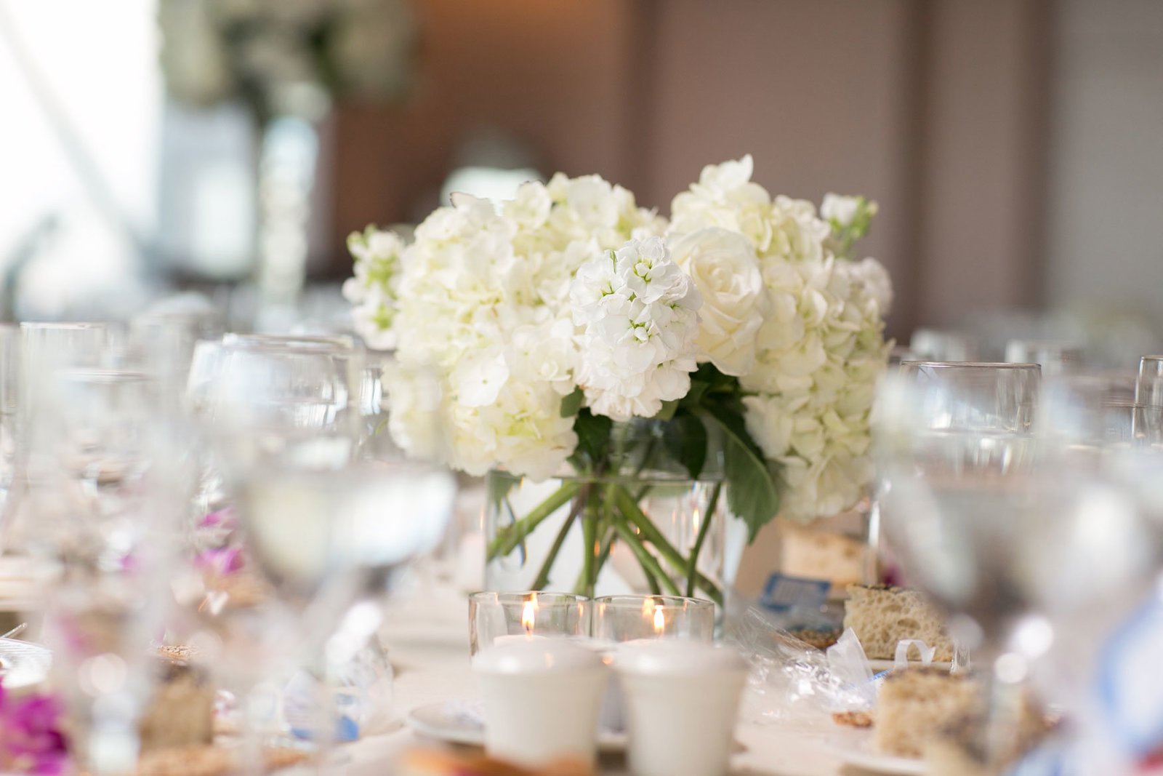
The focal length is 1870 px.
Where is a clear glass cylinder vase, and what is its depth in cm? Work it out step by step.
Location: (606, 535)
Edges: (485, 531), (727, 537)
Size in pixels = √((727 - 485)² + (537 - 531)²) = 242 px
Real size ≈ 15.2 cm
Depth = focal length · real size / size in pixels = 1870 · 15.2 / 242 = 117.5 cm
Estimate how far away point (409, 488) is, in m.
0.81
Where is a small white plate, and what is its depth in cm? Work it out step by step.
Location: (472, 729)
Edges: (405, 719), (624, 745)
Size in pixels = √((624 - 405)² + (745 - 719)²) = 221 px
Real size ≈ 10.5 cm
Depth = focal length · real size / size in pixels = 1870 · 10.5 / 221 = 88.8 cm
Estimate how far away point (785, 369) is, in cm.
115.6
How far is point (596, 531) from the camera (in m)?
1.16
